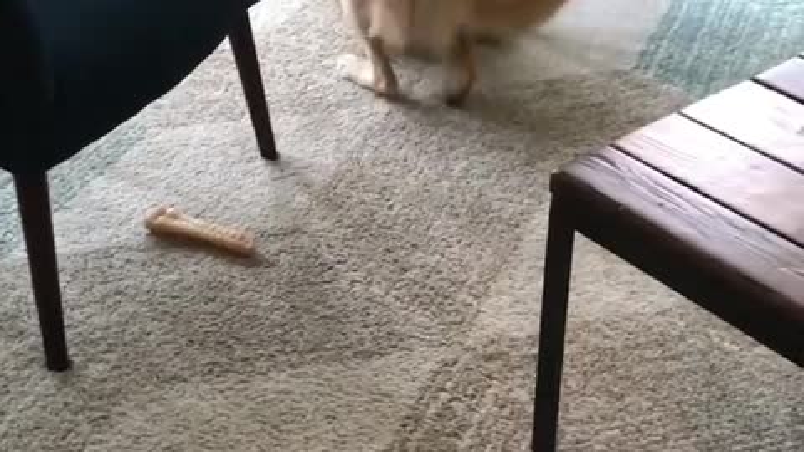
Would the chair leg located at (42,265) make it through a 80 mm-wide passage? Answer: Yes.
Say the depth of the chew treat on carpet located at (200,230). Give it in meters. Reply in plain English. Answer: The estimated depth of the chew treat on carpet located at (200,230) from the camera is 2.878 m.
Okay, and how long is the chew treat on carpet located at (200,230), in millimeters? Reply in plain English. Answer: The real-world length of the chew treat on carpet located at (200,230) comes to approximately 160 mm.
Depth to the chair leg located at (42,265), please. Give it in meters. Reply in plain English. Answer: The chair leg located at (42,265) lies at roughly 2.611 m from the camera.
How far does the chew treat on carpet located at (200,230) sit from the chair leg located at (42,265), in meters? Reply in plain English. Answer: The straight-line distance between the chair leg located at (42,265) and the chew treat on carpet located at (200,230) is 0.324 m.
